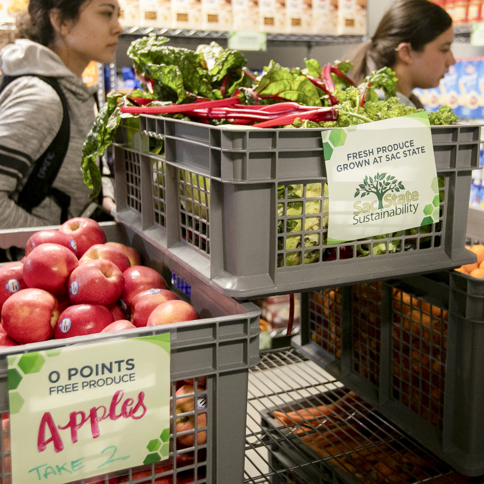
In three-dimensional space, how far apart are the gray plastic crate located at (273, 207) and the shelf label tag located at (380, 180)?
Around 17.2 cm.

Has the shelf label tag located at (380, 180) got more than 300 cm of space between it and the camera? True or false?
False.

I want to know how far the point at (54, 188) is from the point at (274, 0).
Around 169.1 cm.

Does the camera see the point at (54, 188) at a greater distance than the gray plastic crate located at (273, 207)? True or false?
True.

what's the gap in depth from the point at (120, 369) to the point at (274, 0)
Around 235.5 cm.

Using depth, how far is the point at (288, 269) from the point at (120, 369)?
Around 27.7 cm.

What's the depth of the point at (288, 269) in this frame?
Around 112.5 cm.

